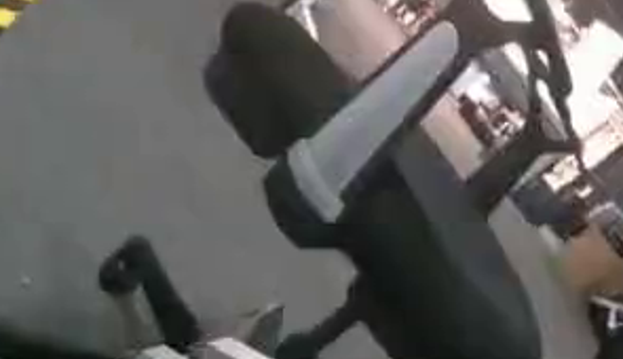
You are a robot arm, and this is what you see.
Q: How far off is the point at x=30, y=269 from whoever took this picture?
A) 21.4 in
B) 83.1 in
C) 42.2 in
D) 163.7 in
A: C) 42.2 in
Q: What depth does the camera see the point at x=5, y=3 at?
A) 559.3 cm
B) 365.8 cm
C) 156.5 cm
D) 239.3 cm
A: C) 156.5 cm
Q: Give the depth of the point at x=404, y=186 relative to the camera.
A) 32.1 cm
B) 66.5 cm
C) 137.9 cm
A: B) 66.5 cm
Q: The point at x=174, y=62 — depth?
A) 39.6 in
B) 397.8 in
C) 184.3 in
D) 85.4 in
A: D) 85.4 in
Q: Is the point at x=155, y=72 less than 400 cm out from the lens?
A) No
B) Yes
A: B) Yes
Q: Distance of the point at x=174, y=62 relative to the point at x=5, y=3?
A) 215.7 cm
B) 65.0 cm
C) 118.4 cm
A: B) 65.0 cm
